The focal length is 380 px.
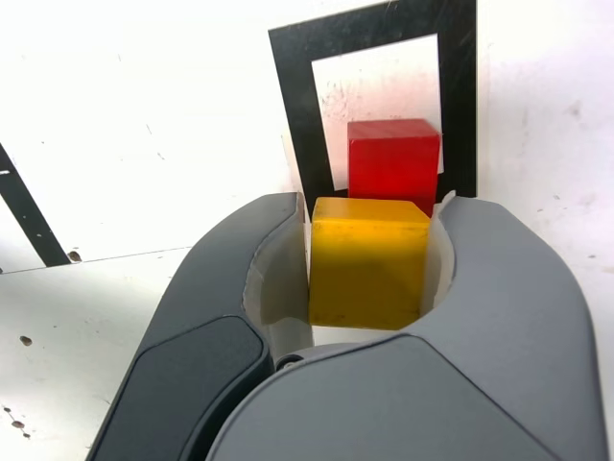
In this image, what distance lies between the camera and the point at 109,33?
0.614 ft

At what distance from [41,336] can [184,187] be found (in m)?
0.187

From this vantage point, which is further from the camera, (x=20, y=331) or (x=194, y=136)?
(x=20, y=331)

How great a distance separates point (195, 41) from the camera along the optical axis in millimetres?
186

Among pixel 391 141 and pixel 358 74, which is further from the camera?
pixel 358 74

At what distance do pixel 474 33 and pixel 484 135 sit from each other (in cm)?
5.1

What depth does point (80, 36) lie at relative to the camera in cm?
18.9

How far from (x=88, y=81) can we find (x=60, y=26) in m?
0.027

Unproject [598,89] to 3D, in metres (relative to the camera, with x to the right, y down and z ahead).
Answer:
(0.145, -0.070, 0.183)

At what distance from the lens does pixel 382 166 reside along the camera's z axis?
16.8 centimetres

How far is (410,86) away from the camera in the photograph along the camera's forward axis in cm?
18.9

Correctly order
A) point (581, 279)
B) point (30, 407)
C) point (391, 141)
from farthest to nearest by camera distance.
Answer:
point (30, 407) > point (581, 279) > point (391, 141)

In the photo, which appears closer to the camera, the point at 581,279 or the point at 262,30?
the point at 262,30

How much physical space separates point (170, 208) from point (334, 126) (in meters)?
0.112

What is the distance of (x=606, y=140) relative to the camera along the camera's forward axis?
7.64 inches

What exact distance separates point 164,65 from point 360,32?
101 mm

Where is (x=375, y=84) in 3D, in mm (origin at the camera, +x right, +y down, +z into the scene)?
(36, -74, 189)

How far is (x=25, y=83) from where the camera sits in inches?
7.94

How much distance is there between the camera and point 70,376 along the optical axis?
31.2 cm

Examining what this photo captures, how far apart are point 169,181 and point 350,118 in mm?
112

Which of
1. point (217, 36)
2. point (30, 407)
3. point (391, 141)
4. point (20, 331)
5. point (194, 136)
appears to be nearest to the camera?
point (391, 141)

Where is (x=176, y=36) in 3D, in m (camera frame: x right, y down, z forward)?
(-0.064, -0.097, 0.186)

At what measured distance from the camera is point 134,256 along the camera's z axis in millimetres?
250
